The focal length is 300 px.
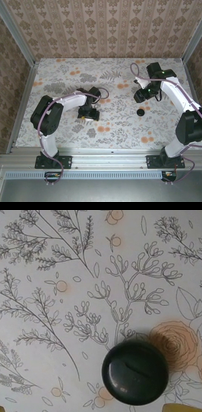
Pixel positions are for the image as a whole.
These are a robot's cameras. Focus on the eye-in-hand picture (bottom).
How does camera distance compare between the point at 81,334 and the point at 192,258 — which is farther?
the point at 81,334

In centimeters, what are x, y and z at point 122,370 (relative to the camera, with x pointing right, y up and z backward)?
(1.5, -4.3, -21.9)

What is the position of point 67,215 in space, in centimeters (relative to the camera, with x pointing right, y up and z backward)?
(-2.6, 7.3, -22.6)

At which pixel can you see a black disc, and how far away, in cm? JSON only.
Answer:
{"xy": [135, 372], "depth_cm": 21.8}

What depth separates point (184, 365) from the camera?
0.230 m

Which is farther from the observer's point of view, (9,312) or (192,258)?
(9,312)

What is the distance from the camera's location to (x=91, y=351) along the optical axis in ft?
0.786

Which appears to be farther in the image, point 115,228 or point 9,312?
point 9,312

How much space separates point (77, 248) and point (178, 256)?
0.076 m

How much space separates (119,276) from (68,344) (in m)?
0.068

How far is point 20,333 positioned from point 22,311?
19mm

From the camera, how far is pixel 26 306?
0.242 metres

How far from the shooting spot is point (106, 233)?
0.224m

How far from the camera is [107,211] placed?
221mm

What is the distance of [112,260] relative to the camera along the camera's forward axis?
22.6cm

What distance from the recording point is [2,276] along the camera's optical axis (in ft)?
0.792

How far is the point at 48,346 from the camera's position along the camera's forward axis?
9.63 inches

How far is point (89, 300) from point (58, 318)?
1.17 inches
